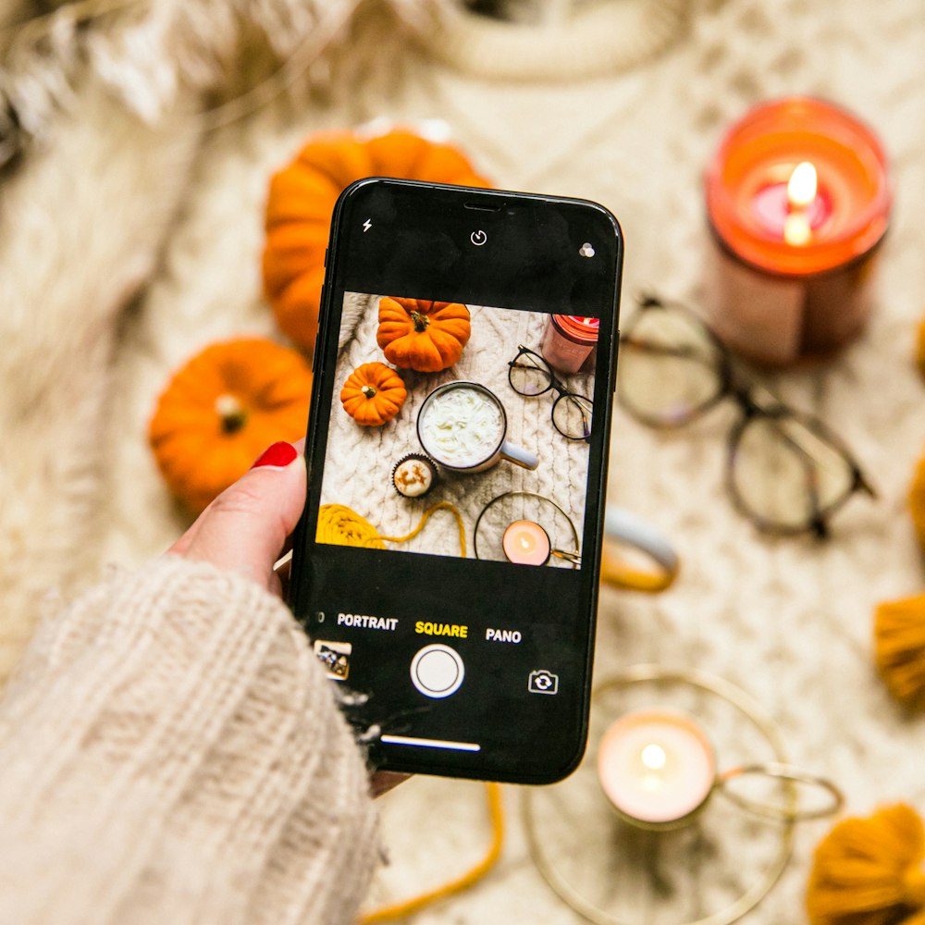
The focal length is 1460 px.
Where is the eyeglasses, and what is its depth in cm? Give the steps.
Position in the image: (763, 432)
Endpoints: (628, 325), (835, 510)
Size in the image = √((835 - 628)² + (510 - 325)²) = 278 px
Physical size ≈ 10.5 cm
Depth = focal length · physical size / size in the image = 1460 · 10.5 / 278 = 55.1 cm
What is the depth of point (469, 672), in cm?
42.4
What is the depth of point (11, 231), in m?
0.552
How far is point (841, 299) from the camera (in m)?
0.520
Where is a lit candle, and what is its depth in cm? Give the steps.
Position in the image: (794, 228)
Endpoints: (777, 363), (810, 99)
Size in the image = √((810 - 777)² + (363 - 99)²) = 266 px
Physical size ≈ 9.7 cm
Depth = focal length · physical size / size in the image = 1460 · 9.7 / 266 = 53.2 cm
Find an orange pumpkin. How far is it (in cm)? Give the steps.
Position in the image: (315, 208)
Endpoints: (264, 288), (408, 132)
Size in the image = √((408 - 264)² + (288 - 132)²) = 212 px
Physical size ≈ 7.8 cm
Depth = focal length · physical size / size in the image = 1460 · 7.8 / 212 = 53.7 cm
